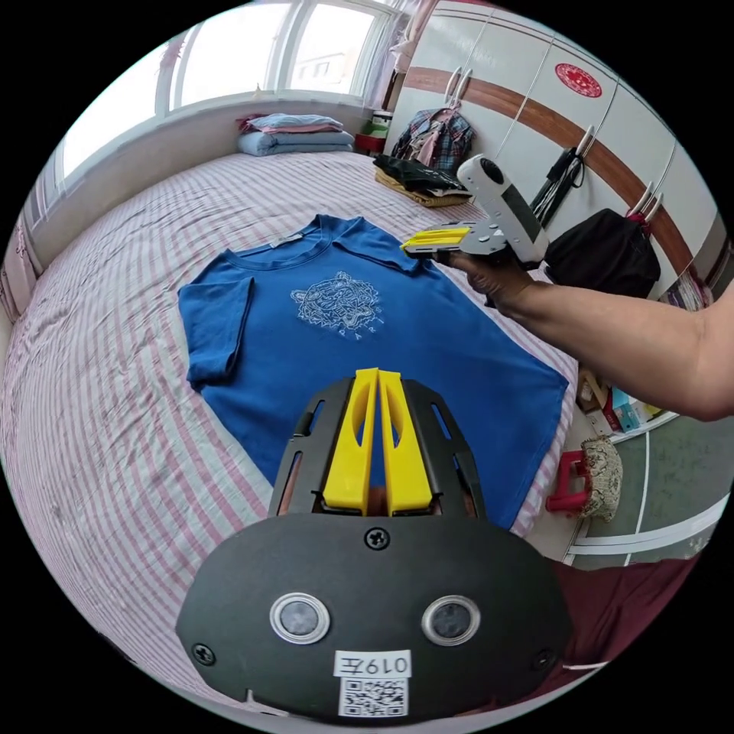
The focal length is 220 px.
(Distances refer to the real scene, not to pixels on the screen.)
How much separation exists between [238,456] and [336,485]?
25.4cm

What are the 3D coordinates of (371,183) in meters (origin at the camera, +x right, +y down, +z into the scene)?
(0.011, -0.827, 0.731)

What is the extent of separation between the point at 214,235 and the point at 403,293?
1.715 feet

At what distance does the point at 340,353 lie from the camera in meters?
0.327

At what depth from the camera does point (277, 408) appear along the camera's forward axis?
0.270 m

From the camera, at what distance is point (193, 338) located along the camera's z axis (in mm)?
285

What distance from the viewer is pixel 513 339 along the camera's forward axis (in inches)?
17.66

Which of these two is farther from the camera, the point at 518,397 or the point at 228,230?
the point at 228,230

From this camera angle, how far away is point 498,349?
1.349 feet

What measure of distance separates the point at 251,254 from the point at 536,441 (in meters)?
0.708

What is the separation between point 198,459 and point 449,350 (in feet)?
1.453

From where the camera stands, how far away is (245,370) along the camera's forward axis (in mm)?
286

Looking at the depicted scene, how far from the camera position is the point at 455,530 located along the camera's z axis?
0.153 feet

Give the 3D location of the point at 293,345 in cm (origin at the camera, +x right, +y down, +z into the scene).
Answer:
(-11.7, -4.2, 31.7)

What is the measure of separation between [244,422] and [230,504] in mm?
113

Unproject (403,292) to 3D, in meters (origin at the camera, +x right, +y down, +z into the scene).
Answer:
(0.070, -0.164, 0.422)

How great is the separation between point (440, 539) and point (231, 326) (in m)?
0.381

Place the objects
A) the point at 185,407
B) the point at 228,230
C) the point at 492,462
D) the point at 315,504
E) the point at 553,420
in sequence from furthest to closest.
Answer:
the point at 228,230 → the point at 553,420 → the point at 492,462 → the point at 185,407 → the point at 315,504

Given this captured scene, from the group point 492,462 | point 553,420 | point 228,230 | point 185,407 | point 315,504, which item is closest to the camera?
point 315,504

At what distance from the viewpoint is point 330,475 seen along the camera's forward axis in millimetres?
69

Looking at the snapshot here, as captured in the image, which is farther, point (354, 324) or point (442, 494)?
point (354, 324)

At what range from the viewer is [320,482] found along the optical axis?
0.217 ft

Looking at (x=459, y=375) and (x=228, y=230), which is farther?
(x=228, y=230)
